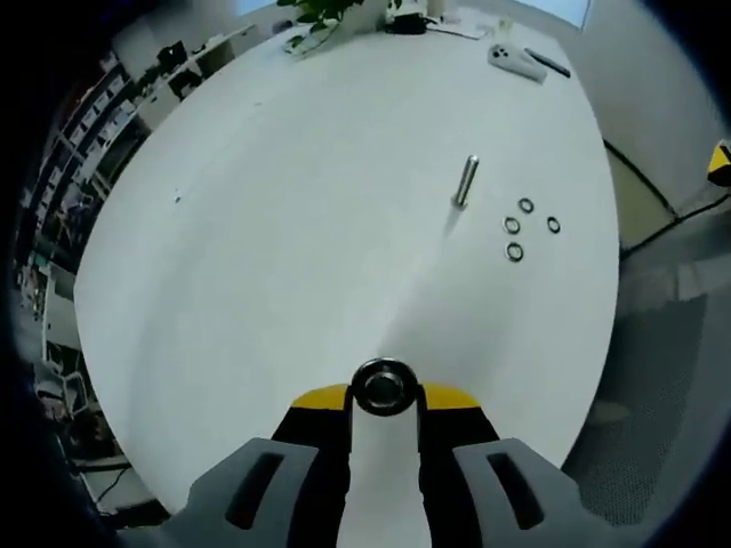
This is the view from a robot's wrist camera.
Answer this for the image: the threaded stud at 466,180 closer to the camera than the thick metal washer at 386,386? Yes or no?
no

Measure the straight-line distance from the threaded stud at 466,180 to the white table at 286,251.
~17 cm

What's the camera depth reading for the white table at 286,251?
~22 cm

